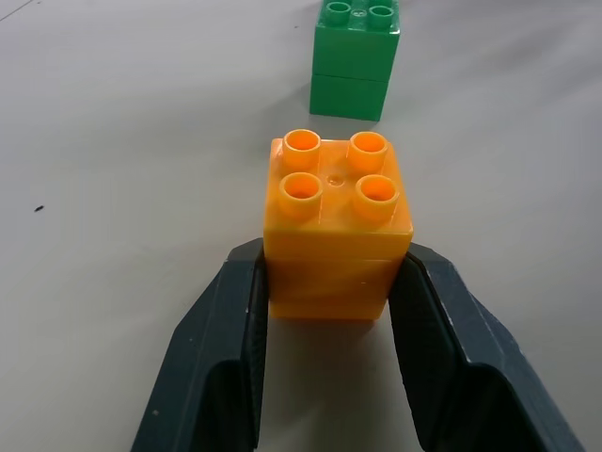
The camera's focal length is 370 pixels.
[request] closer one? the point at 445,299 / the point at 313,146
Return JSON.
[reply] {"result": "point at 445,299"}
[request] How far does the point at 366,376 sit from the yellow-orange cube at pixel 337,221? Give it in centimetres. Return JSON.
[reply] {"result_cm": 3.9}
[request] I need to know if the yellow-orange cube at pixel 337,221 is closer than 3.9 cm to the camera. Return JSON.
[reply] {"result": false}
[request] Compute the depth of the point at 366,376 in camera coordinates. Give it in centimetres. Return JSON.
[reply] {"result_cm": 8.8}
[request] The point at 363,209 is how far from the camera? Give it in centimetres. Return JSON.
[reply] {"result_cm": 7.7}
